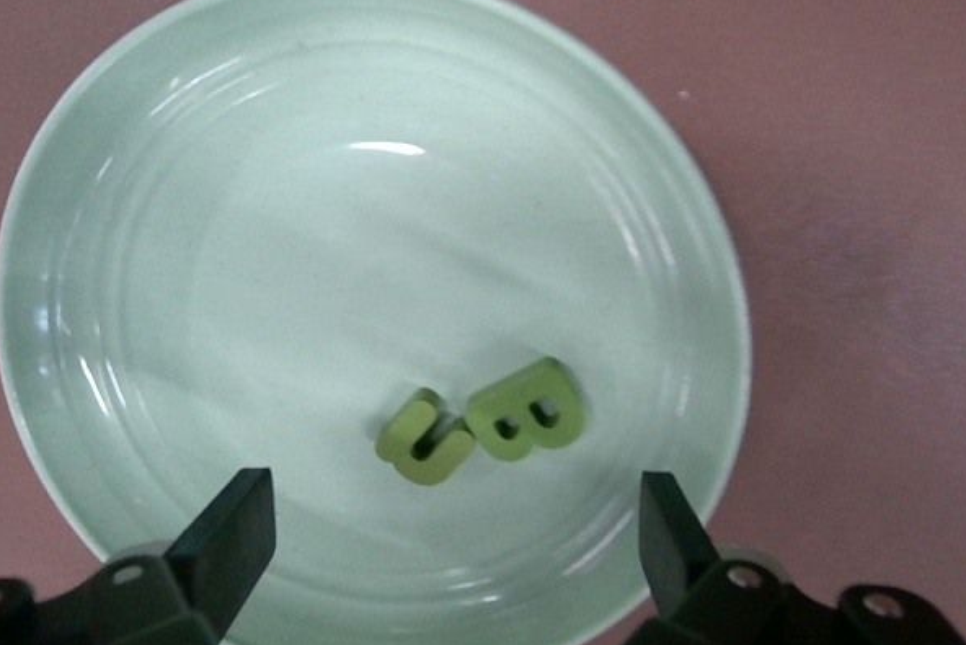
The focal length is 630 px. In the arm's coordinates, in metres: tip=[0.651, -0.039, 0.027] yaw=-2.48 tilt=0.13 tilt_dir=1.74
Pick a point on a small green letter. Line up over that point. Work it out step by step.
Small green letter: pixel (526, 409)
Spot straight below the gripper: (466, 460)
Gap right in the picture ≈ 0.018 m
Gap up in the picture ≈ 0.018 m
Picture right, in the arm's axes = (cos(yaw), sin(yaw)) = (cos(-2.48), sin(-2.48)) = (-0.789, -0.614)
Picture up, in the arm's axes = (-sin(yaw), cos(yaw)) = (0.614, -0.789)
Move = gap right × picture right + gap up × picture up = 0.018 × (-0.789, -0.614) + 0.018 × (0.614, -0.789) = (-0.003, -0.025) m
New position = tip + move = (0.651, -0.039) + (-0.003, -0.025) = (0.648, -0.064) m
Distance to move = √((-0.003)² + (-0.025)²) = 0.025 m
Lined up to begin with (within 0.02 m)? 0.025 ≥ 0.02, so no
